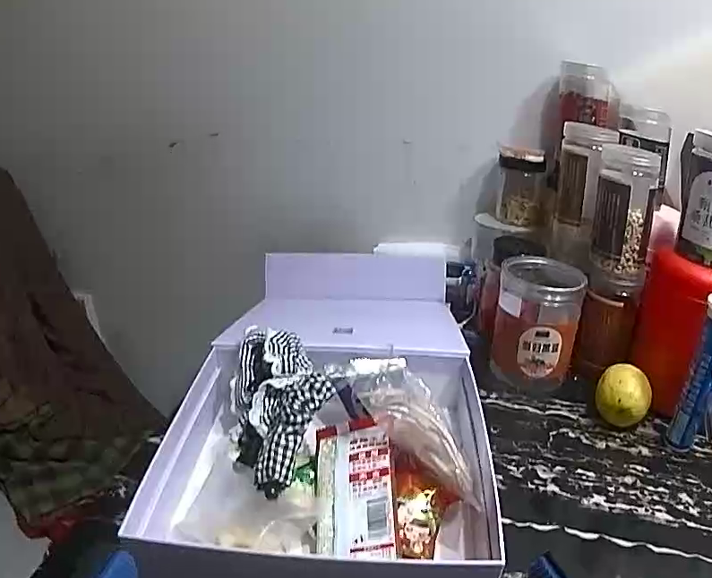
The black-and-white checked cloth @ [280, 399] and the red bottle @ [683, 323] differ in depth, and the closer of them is the black-and-white checked cloth.
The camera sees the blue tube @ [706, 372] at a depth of 0.391 m.
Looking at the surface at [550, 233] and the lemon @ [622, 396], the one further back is the surface at [550, 233].
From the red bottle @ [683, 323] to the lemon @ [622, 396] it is 0.091 m.
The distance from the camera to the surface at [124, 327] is 0.949 m.
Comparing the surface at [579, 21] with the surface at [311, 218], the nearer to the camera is the surface at [579, 21].
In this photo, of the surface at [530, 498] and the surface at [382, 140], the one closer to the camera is the surface at [530, 498].
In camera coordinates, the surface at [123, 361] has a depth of 0.987 m.
